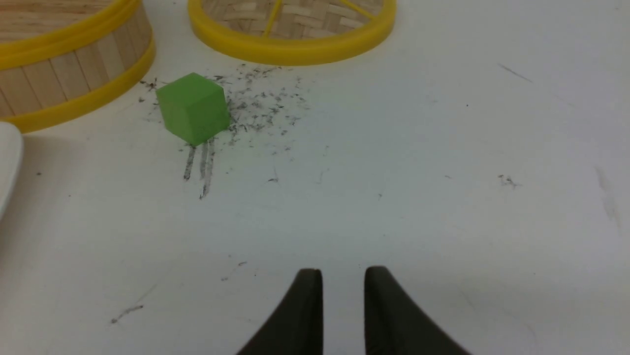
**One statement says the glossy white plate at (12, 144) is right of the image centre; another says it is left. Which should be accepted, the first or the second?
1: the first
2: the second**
2

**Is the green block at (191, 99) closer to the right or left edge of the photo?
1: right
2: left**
2

